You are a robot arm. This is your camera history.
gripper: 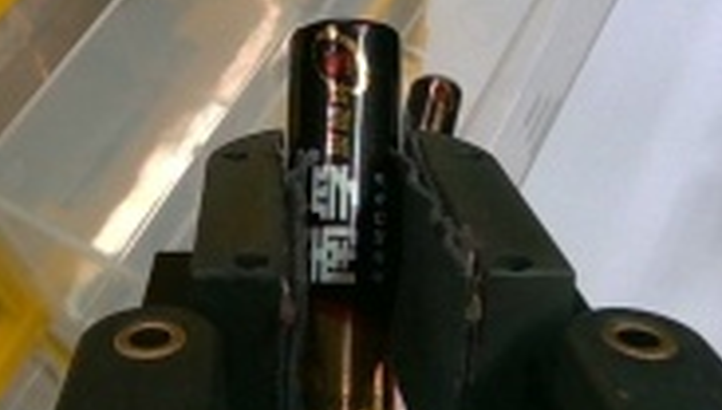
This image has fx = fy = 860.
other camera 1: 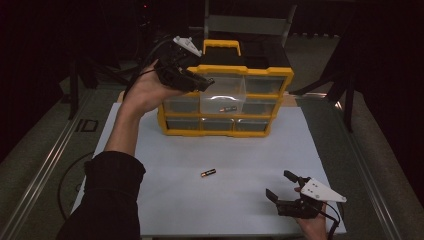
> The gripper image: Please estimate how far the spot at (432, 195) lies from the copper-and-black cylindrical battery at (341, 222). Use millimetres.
13 mm
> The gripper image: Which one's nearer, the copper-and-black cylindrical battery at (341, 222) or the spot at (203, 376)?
the spot at (203, 376)
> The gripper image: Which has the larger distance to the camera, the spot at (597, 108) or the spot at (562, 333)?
the spot at (597, 108)
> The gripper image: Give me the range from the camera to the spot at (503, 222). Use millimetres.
87 mm
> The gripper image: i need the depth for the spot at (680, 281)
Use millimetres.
450 mm
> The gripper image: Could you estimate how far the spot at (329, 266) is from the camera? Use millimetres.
101 mm
